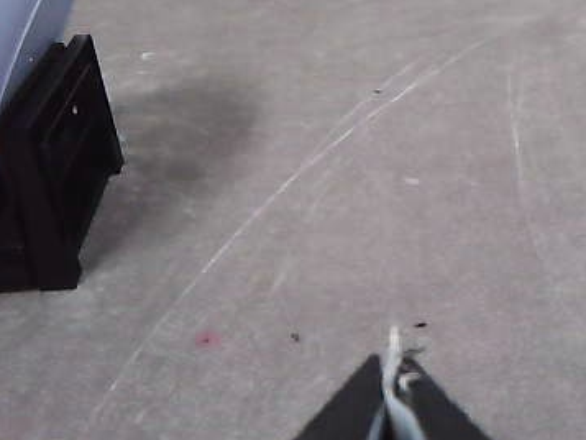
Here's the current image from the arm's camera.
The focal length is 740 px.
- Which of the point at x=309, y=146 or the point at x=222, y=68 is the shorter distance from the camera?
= point at x=309, y=146
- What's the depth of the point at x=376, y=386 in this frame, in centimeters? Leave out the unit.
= 11.2
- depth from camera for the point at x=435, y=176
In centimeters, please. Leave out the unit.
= 40.6
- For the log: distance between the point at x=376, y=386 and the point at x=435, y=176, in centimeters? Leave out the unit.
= 30.6
